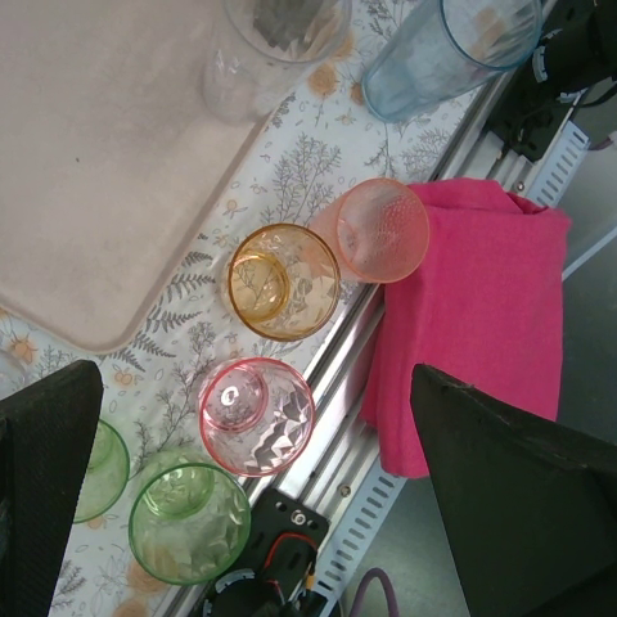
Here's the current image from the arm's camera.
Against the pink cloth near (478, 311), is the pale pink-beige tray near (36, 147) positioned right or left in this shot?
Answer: left
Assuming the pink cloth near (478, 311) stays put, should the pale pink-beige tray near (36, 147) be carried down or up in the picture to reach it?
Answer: down
